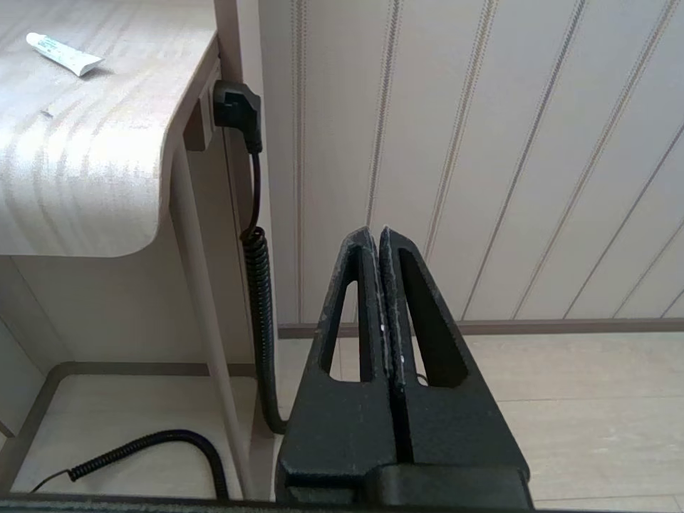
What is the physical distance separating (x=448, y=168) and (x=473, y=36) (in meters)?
0.211

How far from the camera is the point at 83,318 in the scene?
2.910 feet

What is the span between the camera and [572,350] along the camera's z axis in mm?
1033

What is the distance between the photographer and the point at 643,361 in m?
1.012

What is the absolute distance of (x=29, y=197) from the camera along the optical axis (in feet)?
0.758

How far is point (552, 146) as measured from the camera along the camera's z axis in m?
0.741

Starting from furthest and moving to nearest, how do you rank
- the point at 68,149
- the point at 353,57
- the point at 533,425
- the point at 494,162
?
1. the point at 533,425
2. the point at 494,162
3. the point at 353,57
4. the point at 68,149

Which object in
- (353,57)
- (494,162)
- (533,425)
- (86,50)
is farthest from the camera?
(533,425)

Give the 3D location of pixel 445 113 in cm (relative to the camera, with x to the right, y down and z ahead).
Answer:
(15.7, -21.6, 69.2)

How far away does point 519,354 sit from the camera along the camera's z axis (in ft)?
3.360

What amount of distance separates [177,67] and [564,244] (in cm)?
80.7

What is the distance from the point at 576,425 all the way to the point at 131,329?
91.1 centimetres

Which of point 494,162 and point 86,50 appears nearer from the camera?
point 86,50

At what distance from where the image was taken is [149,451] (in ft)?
2.964

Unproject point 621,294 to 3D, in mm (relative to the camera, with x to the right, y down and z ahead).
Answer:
(615, 83, 1005)

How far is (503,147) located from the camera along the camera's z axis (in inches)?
29.11

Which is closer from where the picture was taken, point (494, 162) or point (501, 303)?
point (494, 162)

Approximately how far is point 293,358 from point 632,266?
29.30 inches

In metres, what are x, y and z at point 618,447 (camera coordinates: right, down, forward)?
(0.533, 0.368, 0.880)

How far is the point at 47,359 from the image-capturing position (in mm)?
964

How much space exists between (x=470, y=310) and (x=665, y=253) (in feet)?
1.314

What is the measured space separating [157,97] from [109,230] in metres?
0.089

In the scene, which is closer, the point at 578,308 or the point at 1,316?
the point at 1,316
